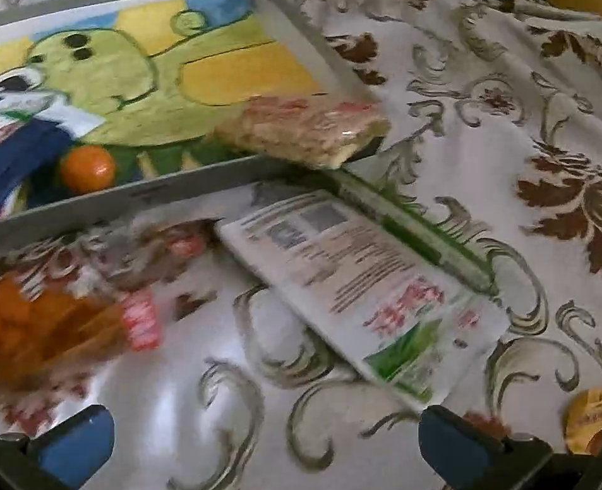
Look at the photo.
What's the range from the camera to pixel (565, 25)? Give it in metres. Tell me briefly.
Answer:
Pixel (565, 25) appears at a camera distance of 0.449 metres.
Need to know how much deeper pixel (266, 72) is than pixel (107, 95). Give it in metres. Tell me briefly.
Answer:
Depth-wise, pixel (266, 72) exceeds pixel (107, 95) by 0.058 metres.
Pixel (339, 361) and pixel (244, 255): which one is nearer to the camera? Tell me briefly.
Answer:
Between pixel (339, 361) and pixel (244, 255), the lens is nearest to pixel (339, 361).
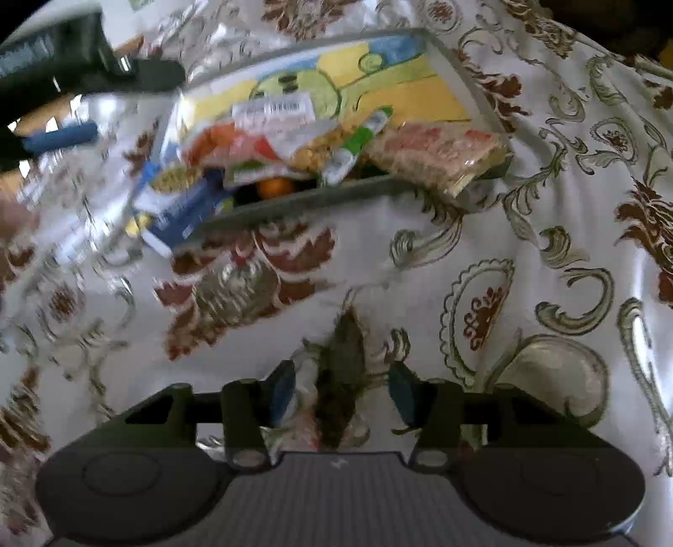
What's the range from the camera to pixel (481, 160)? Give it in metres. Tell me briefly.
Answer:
Pixel (481, 160) appears at a camera distance of 0.188 metres.
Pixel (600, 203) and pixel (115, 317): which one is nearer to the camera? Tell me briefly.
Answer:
Between pixel (600, 203) and pixel (115, 317), the lens is nearest to pixel (600, 203).
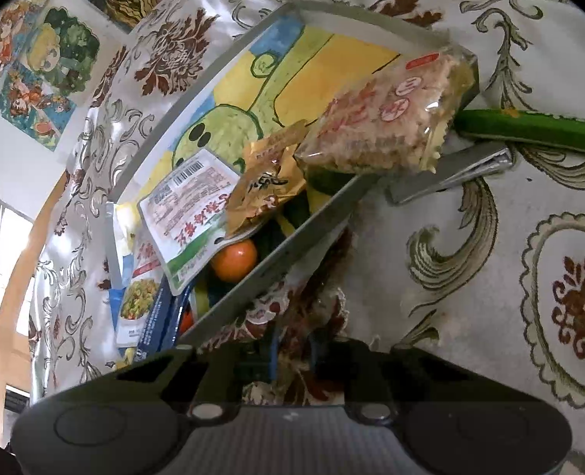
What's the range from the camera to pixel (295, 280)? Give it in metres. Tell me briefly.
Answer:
Pixel (295, 280) appears at a camera distance of 0.180 metres.
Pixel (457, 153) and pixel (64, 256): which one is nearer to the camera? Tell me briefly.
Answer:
Between pixel (457, 153) and pixel (64, 256), the lens is nearest to pixel (457, 153).
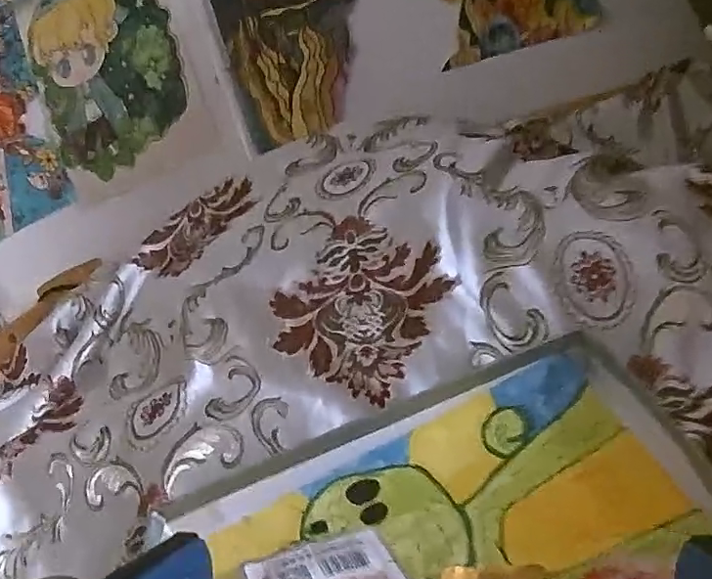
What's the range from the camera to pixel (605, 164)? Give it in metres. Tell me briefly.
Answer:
Pixel (605, 164) appears at a camera distance of 0.667 metres.
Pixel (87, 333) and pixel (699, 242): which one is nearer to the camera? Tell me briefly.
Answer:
Between pixel (87, 333) and pixel (699, 242), the lens is nearest to pixel (699, 242).
